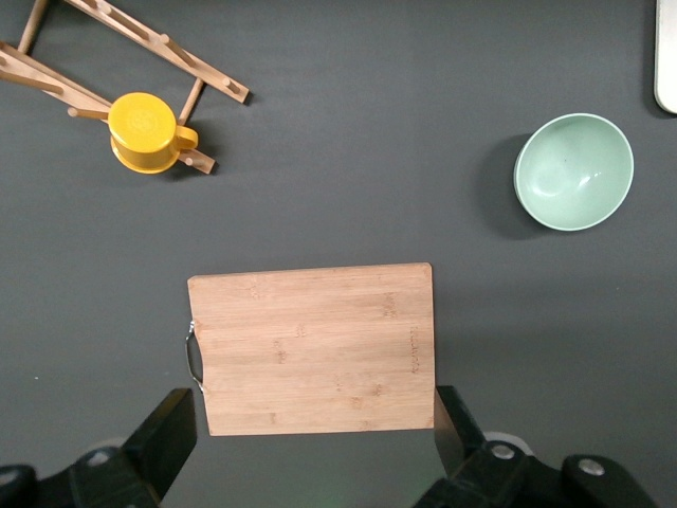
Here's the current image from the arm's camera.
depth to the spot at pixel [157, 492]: 12.0 centimeters
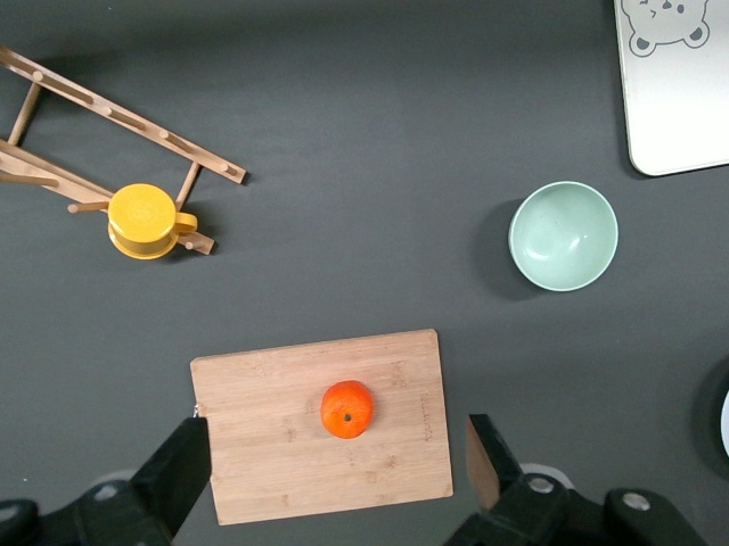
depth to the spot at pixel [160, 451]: 12.5 centimeters
